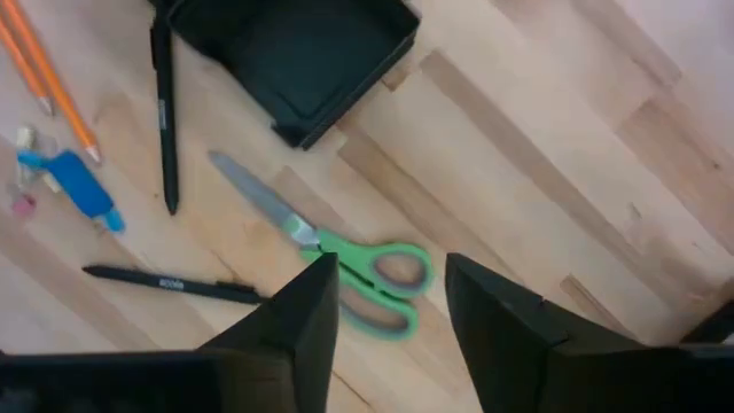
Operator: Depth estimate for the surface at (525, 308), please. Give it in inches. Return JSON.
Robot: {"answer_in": 2.8}
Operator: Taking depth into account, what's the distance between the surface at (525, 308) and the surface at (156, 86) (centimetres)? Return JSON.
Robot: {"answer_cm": 28.2}
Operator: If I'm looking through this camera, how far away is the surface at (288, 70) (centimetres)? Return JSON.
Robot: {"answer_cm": 25.7}
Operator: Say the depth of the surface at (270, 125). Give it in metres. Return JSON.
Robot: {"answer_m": 0.264}
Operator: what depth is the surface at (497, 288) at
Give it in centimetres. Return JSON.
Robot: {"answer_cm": 8.2}
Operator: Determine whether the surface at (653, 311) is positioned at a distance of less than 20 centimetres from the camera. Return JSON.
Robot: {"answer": false}
